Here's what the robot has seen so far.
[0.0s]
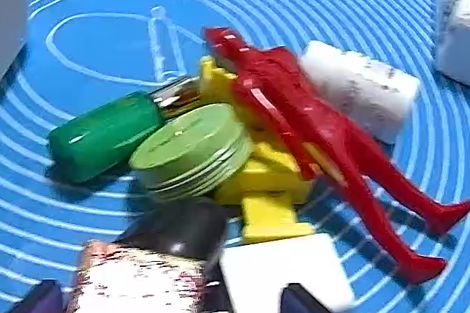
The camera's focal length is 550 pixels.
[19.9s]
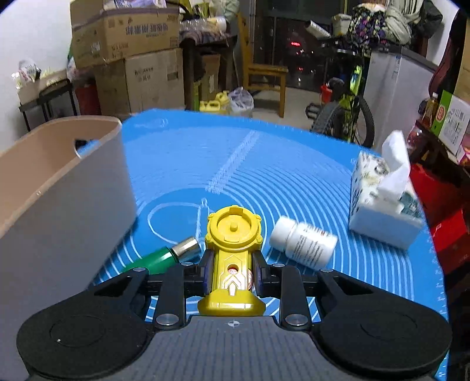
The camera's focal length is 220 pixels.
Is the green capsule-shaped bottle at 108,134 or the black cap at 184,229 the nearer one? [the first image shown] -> the black cap
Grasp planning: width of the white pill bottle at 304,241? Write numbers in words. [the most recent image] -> four centimetres
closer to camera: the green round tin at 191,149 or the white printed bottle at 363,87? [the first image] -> the green round tin
